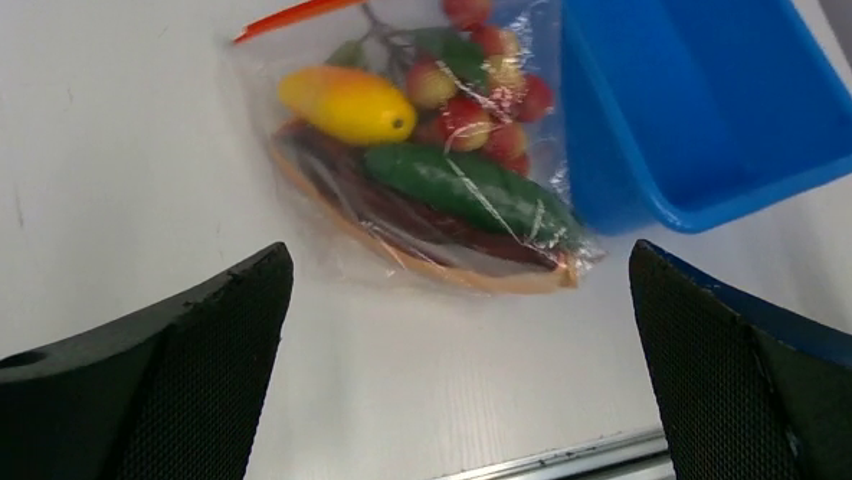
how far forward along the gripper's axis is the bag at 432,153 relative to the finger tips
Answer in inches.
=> 7 in
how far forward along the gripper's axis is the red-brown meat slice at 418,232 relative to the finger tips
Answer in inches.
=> 5 in
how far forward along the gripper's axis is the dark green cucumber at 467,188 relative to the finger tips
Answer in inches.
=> 6 in
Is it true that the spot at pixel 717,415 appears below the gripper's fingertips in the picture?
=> yes
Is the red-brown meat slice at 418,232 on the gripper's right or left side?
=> left
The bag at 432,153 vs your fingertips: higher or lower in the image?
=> higher
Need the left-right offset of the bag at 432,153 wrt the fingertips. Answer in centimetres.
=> left: 2 cm
